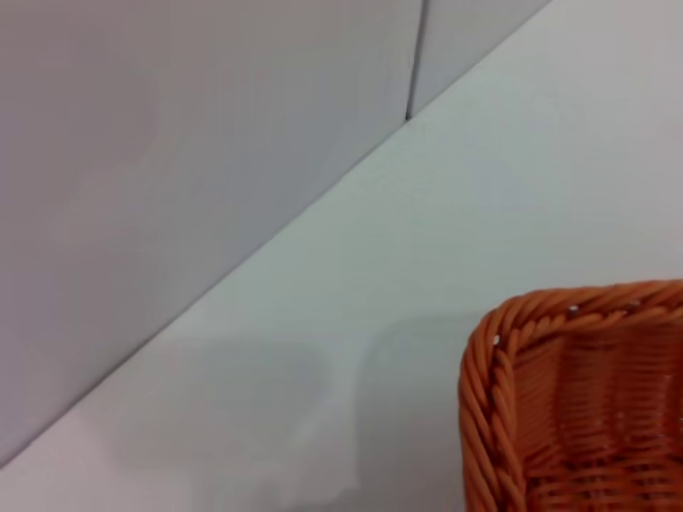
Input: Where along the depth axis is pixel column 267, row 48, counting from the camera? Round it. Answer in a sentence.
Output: It's about 22cm away.
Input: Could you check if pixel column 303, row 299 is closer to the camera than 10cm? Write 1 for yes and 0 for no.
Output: 0
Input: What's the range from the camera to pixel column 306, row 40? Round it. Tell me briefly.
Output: Around 23cm.
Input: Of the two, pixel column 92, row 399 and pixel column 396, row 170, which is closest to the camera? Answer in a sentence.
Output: Pixel column 92, row 399 sits closer.
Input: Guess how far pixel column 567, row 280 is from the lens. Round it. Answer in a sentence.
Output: It's roughly 31cm from the lens.
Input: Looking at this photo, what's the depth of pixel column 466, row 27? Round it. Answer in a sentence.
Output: The depth is 33cm.
